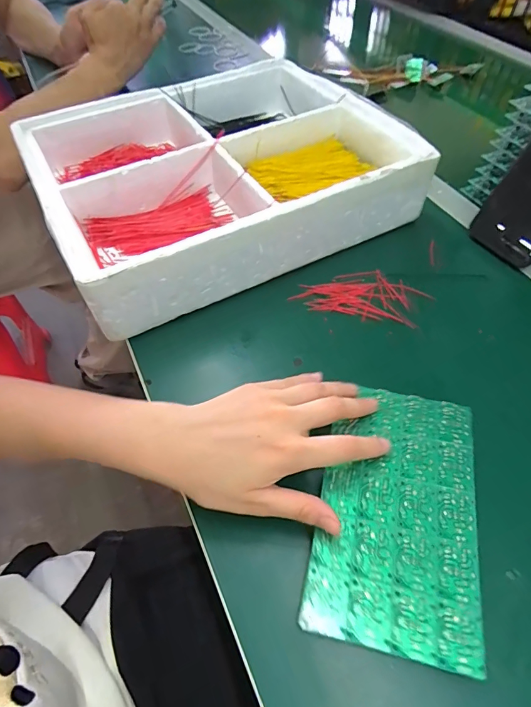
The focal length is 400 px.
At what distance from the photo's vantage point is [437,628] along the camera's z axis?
0.757 ft

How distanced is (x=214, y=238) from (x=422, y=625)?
0.311 meters

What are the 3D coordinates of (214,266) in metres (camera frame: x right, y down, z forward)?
(-0.046, -0.079, 0.369)

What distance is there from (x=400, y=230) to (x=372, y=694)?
42.2 cm

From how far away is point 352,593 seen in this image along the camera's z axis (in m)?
0.242

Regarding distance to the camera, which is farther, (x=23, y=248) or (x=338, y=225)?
(x=23, y=248)

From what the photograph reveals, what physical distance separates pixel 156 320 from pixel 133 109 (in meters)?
0.319

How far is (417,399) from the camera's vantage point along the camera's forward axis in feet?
1.055

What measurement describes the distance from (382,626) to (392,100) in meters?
0.827

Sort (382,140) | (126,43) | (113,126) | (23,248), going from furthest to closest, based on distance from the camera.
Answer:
(23,248), (126,43), (113,126), (382,140)

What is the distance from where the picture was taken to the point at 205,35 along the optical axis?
0.846 meters

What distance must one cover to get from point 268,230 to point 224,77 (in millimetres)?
320

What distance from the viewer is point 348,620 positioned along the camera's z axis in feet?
0.764

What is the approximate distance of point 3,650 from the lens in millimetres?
215

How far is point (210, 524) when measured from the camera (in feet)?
0.914

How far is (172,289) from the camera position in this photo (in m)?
0.361

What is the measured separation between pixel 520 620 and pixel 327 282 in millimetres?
310

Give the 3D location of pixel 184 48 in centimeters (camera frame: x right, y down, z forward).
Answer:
(-16.0, -60.2, 81.2)

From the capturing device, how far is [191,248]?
1.119ft

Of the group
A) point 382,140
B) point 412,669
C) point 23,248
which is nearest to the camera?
point 412,669

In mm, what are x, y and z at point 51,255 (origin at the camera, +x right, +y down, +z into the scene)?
(-397, -180, 745)

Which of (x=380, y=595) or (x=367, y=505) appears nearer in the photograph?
(x=380, y=595)
